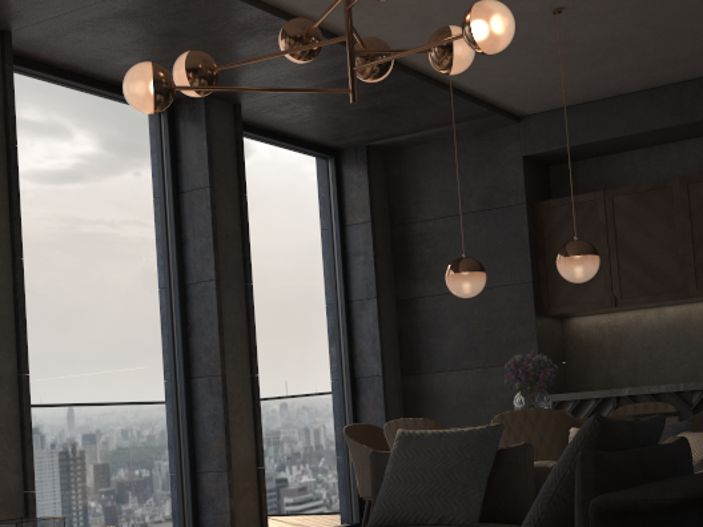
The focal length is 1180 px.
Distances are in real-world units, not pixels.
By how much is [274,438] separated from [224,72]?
8.46 feet

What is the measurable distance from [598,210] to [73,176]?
12.4ft

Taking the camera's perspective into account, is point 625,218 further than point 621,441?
Yes

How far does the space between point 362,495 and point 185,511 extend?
1.24m

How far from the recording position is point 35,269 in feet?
21.8

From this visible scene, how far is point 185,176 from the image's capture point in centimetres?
767

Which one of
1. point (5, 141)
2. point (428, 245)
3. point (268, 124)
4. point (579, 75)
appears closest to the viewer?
point (5, 141)

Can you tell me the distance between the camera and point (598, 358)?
29.1ft

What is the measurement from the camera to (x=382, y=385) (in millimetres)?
8956

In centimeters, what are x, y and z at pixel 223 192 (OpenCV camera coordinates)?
(-83, -45, 771)

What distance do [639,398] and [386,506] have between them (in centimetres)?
379

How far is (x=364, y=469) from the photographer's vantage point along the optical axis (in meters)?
6.80

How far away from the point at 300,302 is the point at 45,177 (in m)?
2.46

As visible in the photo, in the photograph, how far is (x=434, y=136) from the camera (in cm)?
912

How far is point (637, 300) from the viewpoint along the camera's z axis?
27.5 ft

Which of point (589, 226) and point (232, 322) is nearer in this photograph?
point (232, 322)

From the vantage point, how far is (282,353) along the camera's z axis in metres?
8.45

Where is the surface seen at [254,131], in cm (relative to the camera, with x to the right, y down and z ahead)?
(-68, -93, 848)

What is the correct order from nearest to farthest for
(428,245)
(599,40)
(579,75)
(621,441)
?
(621,441), (599,40), (579,75), (428,245)

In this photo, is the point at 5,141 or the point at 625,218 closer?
the point at 5,141

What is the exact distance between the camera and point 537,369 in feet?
21.1

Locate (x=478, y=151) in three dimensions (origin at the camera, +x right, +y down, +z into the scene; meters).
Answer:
(0.98, -0.86, 9.06)

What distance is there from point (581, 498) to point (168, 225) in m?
5.00
